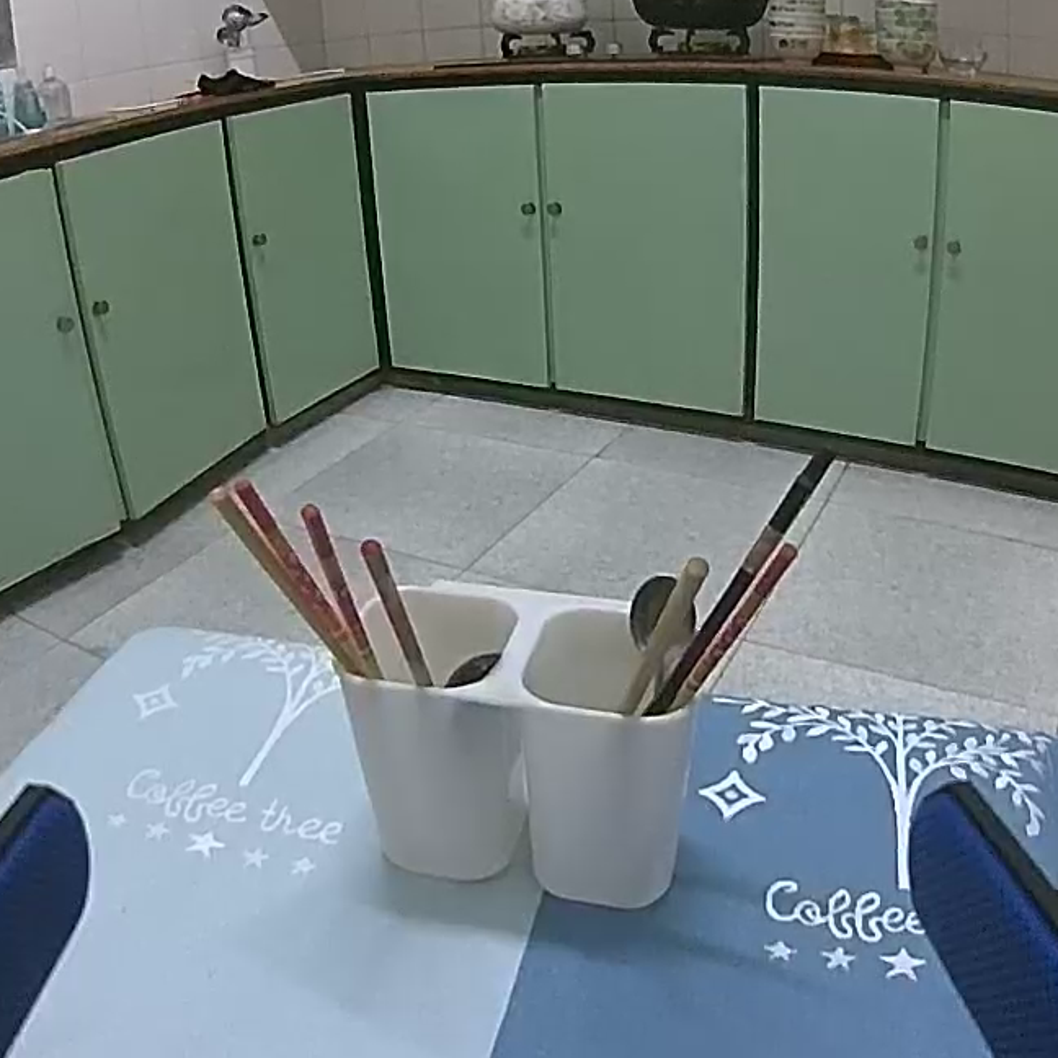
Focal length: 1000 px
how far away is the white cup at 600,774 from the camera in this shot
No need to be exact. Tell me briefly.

Maybe 390 mm.

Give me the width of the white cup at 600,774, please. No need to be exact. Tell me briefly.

66 mm wide.

